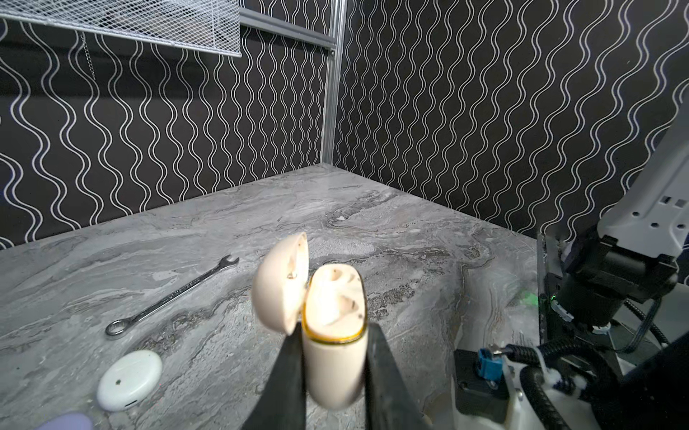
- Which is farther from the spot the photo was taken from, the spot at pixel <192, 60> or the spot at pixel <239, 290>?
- the spot at pixel <192, 60>
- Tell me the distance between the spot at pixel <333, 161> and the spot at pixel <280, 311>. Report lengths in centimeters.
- 96.9cm
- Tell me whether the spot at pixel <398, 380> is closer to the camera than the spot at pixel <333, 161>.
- yes
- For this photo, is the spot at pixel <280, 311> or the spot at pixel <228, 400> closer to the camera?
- the spot at pixel <280, 311>
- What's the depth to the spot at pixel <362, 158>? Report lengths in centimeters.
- 92.4cm
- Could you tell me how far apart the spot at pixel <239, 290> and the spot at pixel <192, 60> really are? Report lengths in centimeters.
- 49.8cm
